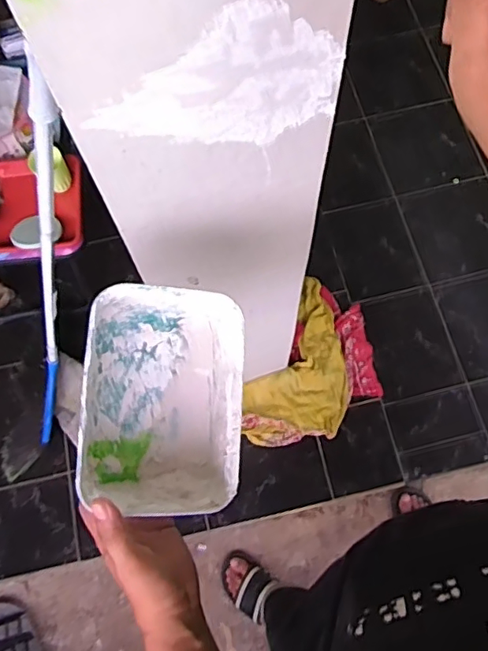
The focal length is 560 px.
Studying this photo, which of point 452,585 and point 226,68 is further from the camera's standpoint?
point 226,68

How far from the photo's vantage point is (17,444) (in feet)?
4.452

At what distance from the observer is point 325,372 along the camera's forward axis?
53.11 inches

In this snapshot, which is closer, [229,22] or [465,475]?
[229,22]

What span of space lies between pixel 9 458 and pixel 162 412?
0.949 meters

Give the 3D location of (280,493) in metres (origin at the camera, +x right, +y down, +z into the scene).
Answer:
(0.084, 0.389, 1.288)

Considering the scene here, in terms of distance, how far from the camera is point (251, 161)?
0.545m

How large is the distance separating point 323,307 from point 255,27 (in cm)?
103.9

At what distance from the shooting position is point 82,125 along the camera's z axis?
0.453 meters

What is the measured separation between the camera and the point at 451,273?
1654 mm

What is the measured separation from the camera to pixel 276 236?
710 millimetres

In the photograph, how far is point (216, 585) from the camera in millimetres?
1323

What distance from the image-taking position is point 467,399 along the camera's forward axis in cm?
145.6

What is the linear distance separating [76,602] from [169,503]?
104.7cm

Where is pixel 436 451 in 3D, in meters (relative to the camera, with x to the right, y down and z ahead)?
(0.485, 0.317, 1.393)

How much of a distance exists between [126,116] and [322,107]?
173 mm

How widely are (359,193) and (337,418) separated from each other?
2.358 feet

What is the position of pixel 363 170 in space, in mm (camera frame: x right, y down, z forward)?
(357, -464, 1656)

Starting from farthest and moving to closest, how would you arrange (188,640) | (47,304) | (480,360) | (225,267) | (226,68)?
(480,360) → (47,304) → (225,267) → (188,640) → (226,68)

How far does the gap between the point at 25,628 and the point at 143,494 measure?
1.015 metres

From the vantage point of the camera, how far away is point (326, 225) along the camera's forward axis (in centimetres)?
151.6

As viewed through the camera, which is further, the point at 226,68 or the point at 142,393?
the point at 142,393

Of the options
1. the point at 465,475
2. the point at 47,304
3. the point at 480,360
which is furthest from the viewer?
the point at 480,360
